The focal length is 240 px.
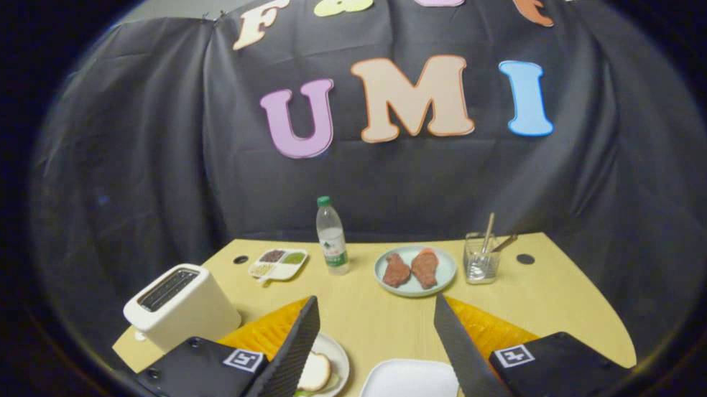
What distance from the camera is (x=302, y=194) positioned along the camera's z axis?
0.828 meters

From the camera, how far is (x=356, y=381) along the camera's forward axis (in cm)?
26.8

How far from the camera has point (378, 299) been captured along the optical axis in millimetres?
481

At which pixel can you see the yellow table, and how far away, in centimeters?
[382, 323], 40.5 centimeters

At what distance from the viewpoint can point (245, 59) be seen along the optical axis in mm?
683

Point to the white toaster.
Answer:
(180, 305)

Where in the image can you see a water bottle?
(332, 237)

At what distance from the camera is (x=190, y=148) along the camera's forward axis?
2.567 feet

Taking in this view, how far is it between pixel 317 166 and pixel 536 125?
717 millimetres

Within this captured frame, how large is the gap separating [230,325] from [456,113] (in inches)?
32.28

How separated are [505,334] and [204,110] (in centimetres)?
114.8

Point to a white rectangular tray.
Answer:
[409, 389]

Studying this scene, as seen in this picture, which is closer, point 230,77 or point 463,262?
point 463,262

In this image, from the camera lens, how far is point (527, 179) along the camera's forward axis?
0.584 metres

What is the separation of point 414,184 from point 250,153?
23.87 inches

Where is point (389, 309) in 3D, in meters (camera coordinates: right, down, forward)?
(0.071, 0.269, 0.440)

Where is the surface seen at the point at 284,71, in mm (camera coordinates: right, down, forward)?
(-249, -497, 669)

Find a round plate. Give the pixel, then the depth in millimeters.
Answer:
[343,366], 284 millimeters

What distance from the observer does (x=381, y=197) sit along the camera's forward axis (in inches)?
29.67

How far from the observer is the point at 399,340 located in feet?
1.155

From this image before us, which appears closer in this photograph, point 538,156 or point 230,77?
point 538,156

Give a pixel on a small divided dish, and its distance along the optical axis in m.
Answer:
(279, 263), 0.637 m
